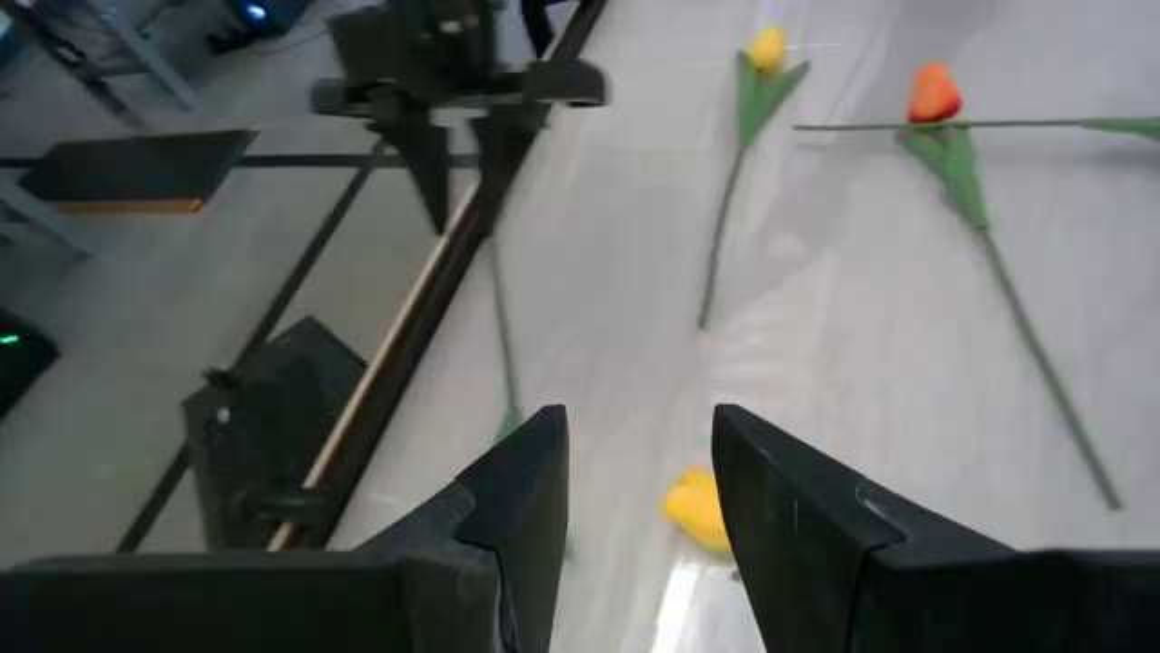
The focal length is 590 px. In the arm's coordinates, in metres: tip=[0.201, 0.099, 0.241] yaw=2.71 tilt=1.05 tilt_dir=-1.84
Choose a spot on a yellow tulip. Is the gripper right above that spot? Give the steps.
Yellow tulip: at (698, 508)
Spot straight below the gripper: below the picture
Gap right in the picture ≈ -0.008 m
Gap up in the picture ≈ 0.071 m
Picture right, in the arm's axes = (cos(yaw), sin(yaw)) = (cos(2.71), sin(2.71)) = (-0.908, 0.418)
Picture up, in the arm's axes = (-sin(yaw), cos(yaw)) = (-0.418, -0.908)
Move = gap right * picture right + gap up * picture up = -0.008 * (-0.908, 0.418) + 0.071 * (-0.418, -0.908) = (-0.022, -0.068) m
Goal = tip + move = (0.201, 0.099) + (-0.022, -0.068) = (0.179, 0.031) m
Distance to move = sqrt((-0.022)^2 + (-0.068)^2) = 0.071 m
Lined up (within 0.02 m)? 0.071 >= 0.02, so no
